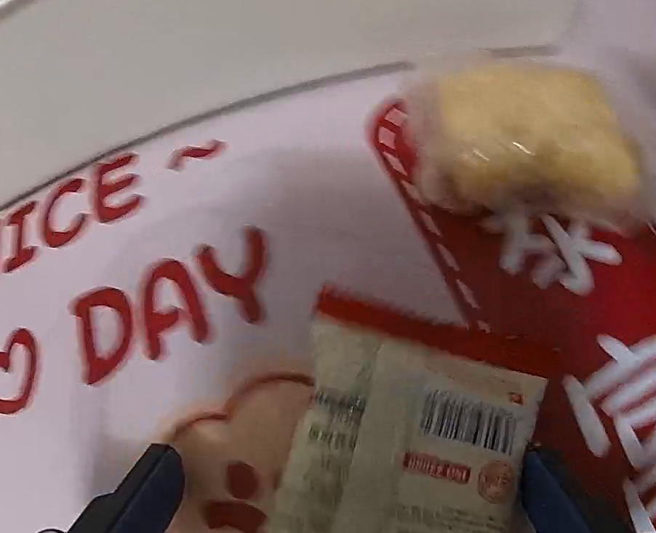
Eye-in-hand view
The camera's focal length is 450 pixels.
Distance of the spot at (84, 365) from the lens? (Unit: inches) No need to be exact. 5
What's the length of the vector from the spot at (482, 532) to the spot at (84, 365)? (Unit: inches) No need to be exact. 5
Order the spot at (601, 242) and the spot at (482, 532) by distance to the camera: which is closest? spot at (482, 532)
What distance separates the spot at (608, 78) from the camera? (Unit: inches) No need to be exact. 7
From this vantage point, how far off is the spot at (52, 358)? (Unit: inches) No need to be exact. 5
